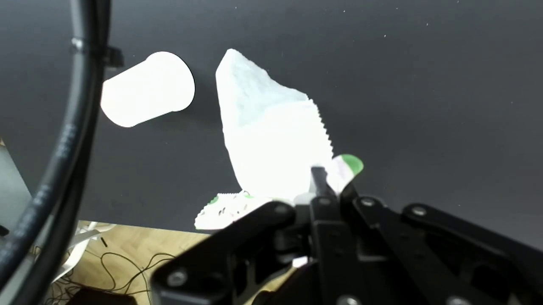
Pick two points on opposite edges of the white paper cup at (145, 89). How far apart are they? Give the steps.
Physical size ≈ 7.9 cm
Edge pixels: (137, 64), (155, 117)
Apparent size = sqrt((155 - 137)^2 + (117 - 64)^2) = 56 px
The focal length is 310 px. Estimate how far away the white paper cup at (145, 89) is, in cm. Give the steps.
Depth = focal length * physical size / apparent size = 310 * 7.9 / 56 = 43.7 cm
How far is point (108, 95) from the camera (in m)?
0.39
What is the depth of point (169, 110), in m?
0.46
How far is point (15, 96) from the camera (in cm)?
57.9
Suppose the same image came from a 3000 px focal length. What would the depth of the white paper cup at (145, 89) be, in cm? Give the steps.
Depth = focal length * physical size / apparent size = 3000 * 7.9 / 56 = 423.2 cm
